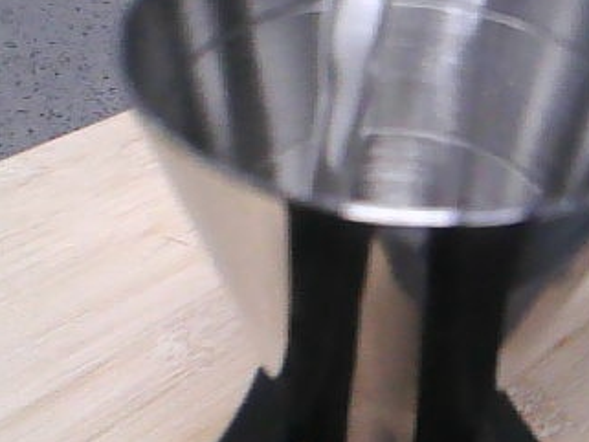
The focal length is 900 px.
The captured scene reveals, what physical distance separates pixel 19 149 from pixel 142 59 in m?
0.284

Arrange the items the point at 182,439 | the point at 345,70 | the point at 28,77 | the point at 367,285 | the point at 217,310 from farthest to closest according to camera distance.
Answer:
the point at 28,77
the point at 217,310
the point at 182,439
the point at 345,70
the point at 367,285

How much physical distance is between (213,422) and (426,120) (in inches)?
6.13

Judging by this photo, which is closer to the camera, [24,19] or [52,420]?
[52,420]

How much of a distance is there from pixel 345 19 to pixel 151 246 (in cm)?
21.2

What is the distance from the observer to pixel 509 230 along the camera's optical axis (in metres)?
0.064

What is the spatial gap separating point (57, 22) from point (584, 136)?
0.357m

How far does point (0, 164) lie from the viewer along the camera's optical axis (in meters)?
0.326

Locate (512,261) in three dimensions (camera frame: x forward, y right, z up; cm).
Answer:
(6.7, 1.6, -0.3)

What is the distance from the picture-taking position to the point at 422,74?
116 mm

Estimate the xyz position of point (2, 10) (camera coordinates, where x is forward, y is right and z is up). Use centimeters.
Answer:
(42.7, -13.3, 9.7)

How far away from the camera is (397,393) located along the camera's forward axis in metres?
0.081

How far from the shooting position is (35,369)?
267mm

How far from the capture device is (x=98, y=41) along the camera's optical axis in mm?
412

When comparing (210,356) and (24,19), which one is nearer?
(210,356)

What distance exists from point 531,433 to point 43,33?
0.366 m

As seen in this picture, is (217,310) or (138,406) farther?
(217,310)

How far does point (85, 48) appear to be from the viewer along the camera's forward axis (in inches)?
16.02

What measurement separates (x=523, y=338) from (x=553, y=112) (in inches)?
1.41

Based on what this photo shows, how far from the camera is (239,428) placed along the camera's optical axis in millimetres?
92

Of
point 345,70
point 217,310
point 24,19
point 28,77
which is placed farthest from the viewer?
point 24,19

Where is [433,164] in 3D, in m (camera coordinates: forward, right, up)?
(0.122, 0.019, 0.008)

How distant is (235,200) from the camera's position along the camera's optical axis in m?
0.070
